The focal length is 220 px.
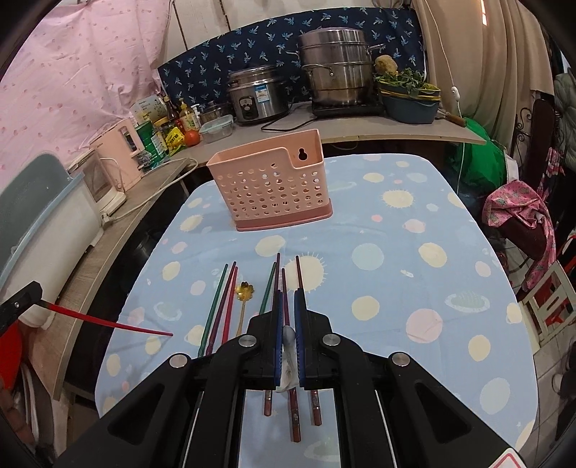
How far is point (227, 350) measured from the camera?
6.7 cm

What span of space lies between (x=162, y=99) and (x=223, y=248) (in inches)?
47.80

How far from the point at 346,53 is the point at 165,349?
939mm

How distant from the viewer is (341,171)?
498 mm

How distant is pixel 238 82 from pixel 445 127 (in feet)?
2.72

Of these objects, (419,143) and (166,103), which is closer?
(419,143)

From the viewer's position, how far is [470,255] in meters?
0.26

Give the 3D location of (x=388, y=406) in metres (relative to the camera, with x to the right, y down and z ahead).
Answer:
(0.031, 0.051, 0.050)

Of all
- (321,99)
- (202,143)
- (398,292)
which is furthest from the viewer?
(202,143)

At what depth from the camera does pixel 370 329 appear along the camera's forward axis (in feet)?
0.78

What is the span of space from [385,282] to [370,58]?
2.699 ft

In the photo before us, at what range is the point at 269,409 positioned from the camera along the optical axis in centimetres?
19.2

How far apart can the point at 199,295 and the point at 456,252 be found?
0.41 metres

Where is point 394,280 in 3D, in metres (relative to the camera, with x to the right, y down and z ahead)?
(0.140, 0.052, 0.273)

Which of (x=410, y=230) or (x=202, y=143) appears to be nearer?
(x=410, y=230)

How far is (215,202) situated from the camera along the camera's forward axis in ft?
1.75

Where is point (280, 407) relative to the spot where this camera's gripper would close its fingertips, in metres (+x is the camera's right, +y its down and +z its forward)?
(-0.011, 0.144, 0.065)

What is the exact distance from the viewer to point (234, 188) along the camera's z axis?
1.186ft

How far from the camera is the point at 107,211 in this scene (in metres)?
0.50

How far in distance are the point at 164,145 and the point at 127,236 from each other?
0.68m

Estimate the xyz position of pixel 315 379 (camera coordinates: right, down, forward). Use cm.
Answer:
(0.8, 4.3, 6.0)

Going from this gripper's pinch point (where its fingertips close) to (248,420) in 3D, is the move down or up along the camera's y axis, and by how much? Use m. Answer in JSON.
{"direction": "down", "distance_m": 0.163}

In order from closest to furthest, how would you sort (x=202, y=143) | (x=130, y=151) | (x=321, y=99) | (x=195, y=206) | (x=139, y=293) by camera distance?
1. (x=139, y=293)
2. (x=195, y=206)
3. (x=130, y=151)
4. (x=321, y=99)
5. (x=202, y=143)

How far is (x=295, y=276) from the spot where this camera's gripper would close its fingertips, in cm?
19.1

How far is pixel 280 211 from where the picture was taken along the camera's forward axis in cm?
38.5

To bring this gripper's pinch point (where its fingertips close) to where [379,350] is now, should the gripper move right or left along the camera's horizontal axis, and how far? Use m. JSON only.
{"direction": "right", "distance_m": 0.100}
